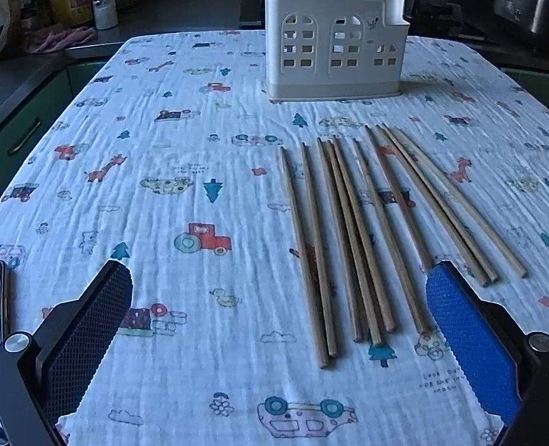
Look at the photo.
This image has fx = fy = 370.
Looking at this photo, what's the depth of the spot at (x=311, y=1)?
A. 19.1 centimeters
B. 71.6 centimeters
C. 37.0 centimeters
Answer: C
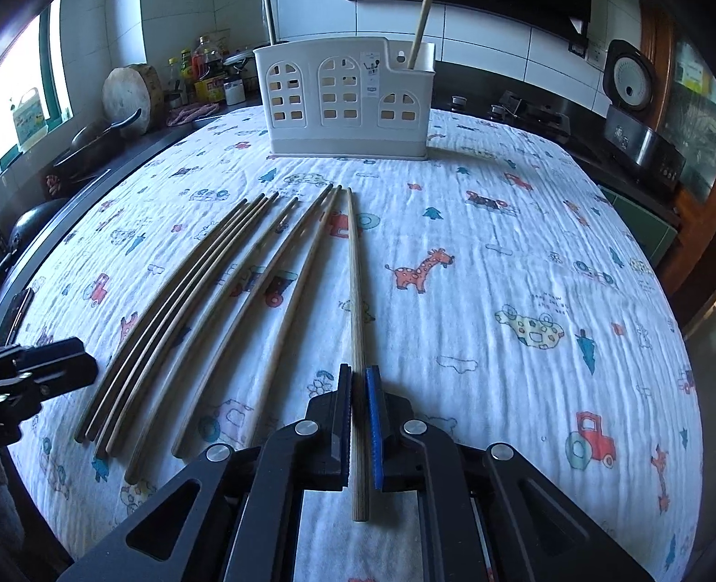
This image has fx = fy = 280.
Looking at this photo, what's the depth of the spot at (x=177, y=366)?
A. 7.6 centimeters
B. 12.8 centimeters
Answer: B
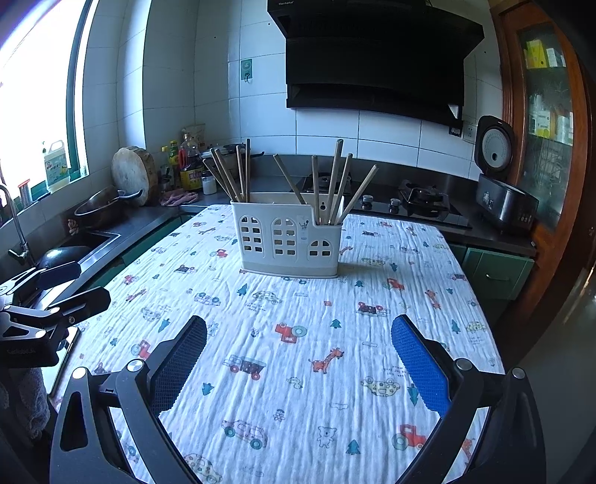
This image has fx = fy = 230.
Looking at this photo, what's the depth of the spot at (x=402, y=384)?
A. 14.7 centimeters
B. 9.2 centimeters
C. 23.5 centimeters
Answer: C
